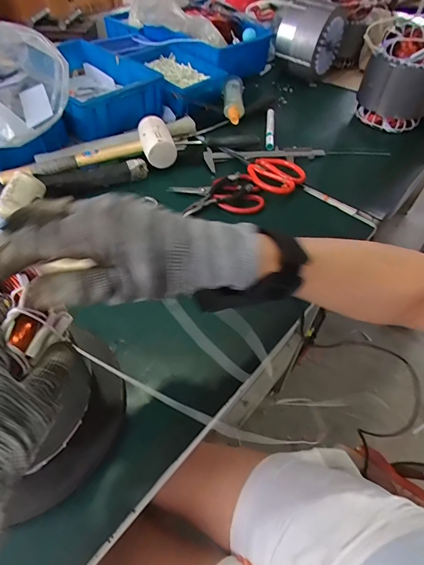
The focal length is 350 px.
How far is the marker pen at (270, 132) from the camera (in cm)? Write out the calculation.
Edges: (269, 108), (269, 151)
True size across the line of sight ≈ 8.7 cm
Apparent size = 151 - 108 = 43 px
Distance from the camera = focal length · true size / apparent size = 350 · 8.7 / 43 = 70.8 cm
